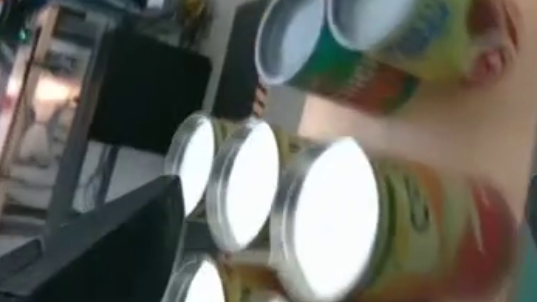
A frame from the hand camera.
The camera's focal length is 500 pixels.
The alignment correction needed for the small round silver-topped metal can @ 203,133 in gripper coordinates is 79 mm left and 65 mm down.
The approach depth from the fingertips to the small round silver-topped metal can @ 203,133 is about 192 mm.
